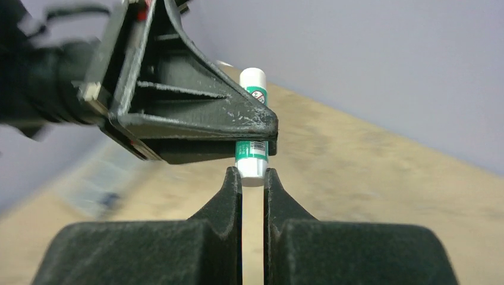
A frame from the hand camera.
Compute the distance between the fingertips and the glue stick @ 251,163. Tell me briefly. 0.019m.
